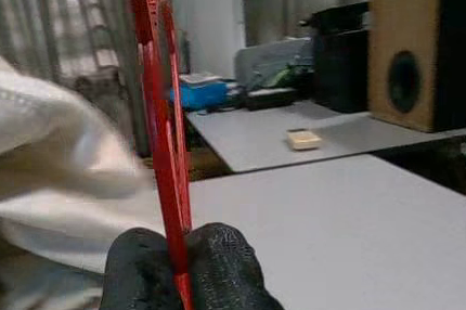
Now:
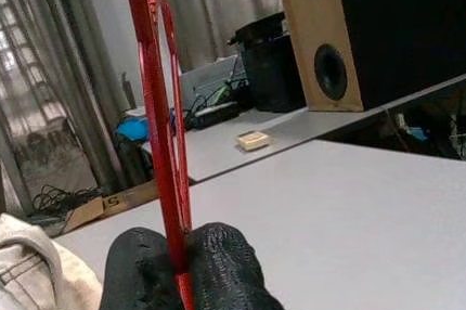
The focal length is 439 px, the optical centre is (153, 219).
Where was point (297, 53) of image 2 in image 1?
[372, 53]
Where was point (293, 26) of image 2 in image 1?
[375, 22]
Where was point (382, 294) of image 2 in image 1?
out of view
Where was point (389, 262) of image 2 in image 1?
out of view
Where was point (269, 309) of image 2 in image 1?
on the gripper
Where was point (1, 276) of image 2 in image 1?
moved
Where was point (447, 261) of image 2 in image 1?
out of view
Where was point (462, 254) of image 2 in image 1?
out of view
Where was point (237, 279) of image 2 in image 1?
on the gripper
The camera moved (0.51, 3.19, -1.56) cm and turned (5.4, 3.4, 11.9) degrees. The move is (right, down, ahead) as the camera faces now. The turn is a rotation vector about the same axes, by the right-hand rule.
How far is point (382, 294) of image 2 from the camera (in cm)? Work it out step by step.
In image 1: out of view, so can't triangulate
Estimated depth ≈ 29.0 cm
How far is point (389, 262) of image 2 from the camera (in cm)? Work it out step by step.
In image 1: out of view, so can't triangulate
Estimated depth ≈ 32.0 cm
